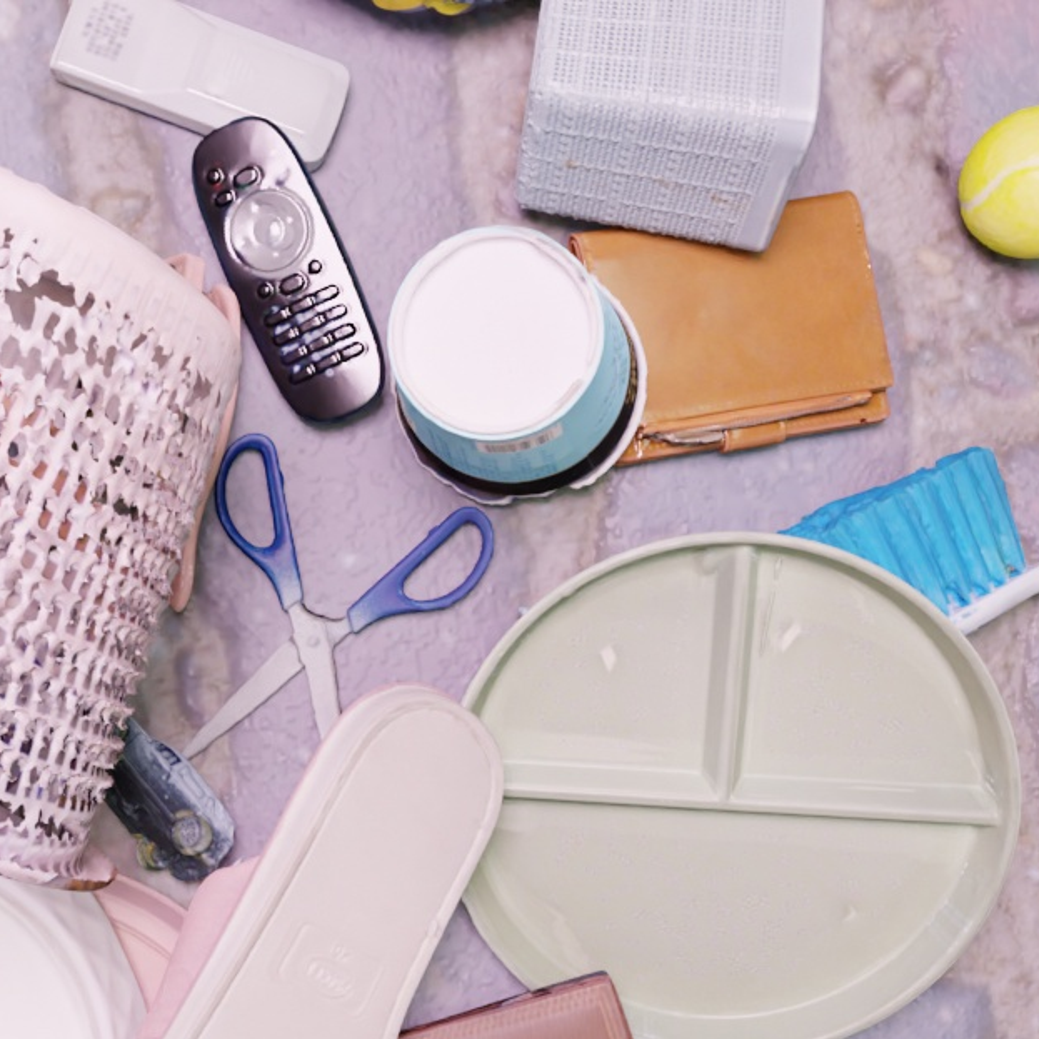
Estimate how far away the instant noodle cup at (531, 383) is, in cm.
60.9
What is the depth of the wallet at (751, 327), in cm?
67.9
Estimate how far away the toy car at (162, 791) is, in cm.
63.8
